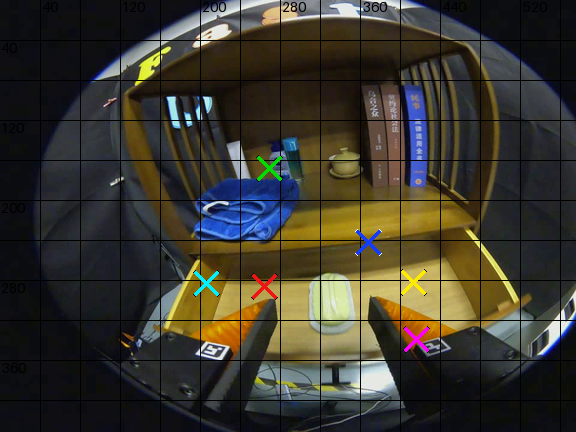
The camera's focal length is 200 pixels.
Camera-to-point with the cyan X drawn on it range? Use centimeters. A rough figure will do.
34
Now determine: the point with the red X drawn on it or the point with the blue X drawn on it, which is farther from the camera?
point with the red X drawn on it
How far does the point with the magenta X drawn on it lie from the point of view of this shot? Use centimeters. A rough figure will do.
6
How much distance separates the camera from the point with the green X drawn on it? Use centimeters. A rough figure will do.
58
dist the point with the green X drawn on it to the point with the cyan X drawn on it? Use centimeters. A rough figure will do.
40
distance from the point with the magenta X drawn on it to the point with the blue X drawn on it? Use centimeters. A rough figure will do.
21
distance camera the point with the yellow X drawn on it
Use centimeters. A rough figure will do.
28
